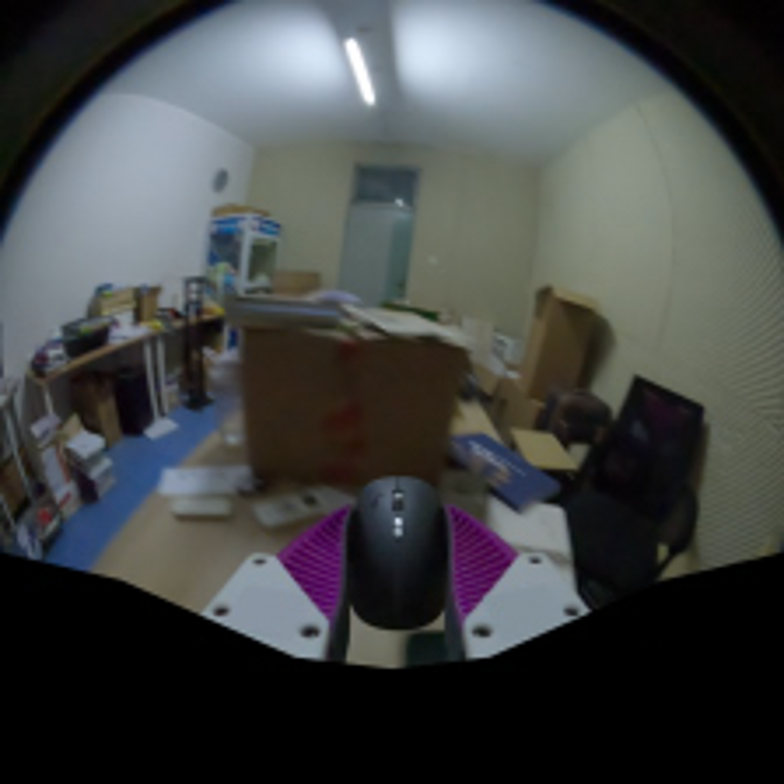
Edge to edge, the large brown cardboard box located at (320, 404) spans 38.7 cm.
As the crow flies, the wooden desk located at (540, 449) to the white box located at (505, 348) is 197.6 cm.
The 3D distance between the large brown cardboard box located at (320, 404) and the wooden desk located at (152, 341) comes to 218.0 cm.
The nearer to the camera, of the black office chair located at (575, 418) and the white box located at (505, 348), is the black office chair.
